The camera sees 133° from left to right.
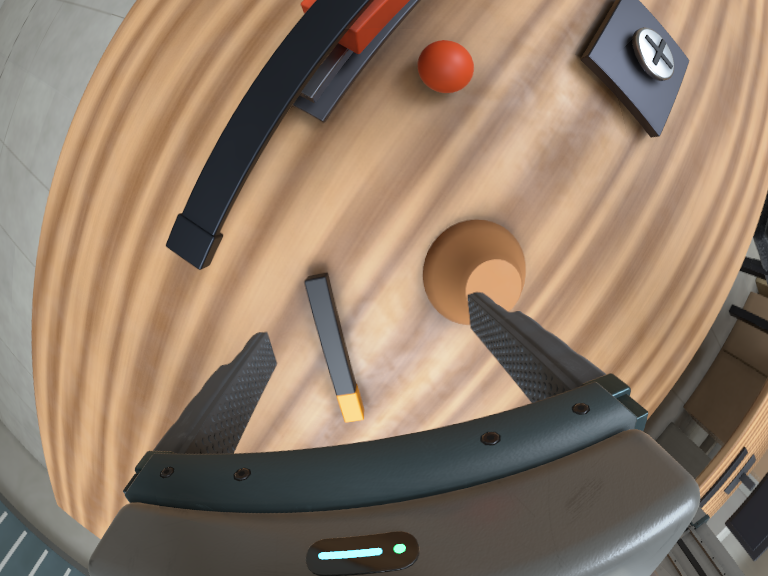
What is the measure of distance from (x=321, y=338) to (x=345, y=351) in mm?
29

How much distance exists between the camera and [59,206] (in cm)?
28.6

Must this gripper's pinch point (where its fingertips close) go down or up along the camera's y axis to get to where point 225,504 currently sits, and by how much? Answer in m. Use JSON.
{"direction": "down", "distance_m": 0.020}

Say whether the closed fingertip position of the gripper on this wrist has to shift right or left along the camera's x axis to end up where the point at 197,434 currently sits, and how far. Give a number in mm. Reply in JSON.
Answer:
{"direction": "left", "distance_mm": 59}

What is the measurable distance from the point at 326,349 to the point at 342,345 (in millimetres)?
17

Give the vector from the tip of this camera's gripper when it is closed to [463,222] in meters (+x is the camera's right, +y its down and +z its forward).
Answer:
(0.086, -0.090, 0.102)

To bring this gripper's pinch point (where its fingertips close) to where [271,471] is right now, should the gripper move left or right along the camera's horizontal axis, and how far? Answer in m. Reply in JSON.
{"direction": "left", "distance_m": 0.017}

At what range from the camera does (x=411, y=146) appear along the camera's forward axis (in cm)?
29.3

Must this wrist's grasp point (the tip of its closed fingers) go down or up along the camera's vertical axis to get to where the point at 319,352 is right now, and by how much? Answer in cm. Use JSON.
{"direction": "down", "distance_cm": 4.3}

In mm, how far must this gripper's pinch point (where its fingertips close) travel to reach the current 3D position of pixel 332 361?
140

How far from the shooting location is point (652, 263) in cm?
33.2

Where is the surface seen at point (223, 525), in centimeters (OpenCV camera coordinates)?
(-3.2, 4.8, 4.9)

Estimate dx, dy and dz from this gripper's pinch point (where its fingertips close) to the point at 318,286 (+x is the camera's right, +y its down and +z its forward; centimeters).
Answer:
(-5.3, -2.9, 10.2)

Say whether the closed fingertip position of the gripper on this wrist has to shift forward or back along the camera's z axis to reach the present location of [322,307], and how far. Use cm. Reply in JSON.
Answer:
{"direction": "forward", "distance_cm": 10.8}

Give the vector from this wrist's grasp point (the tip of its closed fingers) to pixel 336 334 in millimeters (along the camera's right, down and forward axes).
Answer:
(-38, 19, 116)

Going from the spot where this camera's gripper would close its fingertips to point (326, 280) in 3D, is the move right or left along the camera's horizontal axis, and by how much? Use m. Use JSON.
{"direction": "left", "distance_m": 0.045}

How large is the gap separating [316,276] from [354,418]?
0.165 m

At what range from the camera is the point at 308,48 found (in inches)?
7.17

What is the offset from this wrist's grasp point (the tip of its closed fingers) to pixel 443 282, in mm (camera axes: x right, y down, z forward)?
(64, -32, 93)

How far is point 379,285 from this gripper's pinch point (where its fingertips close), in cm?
12.7
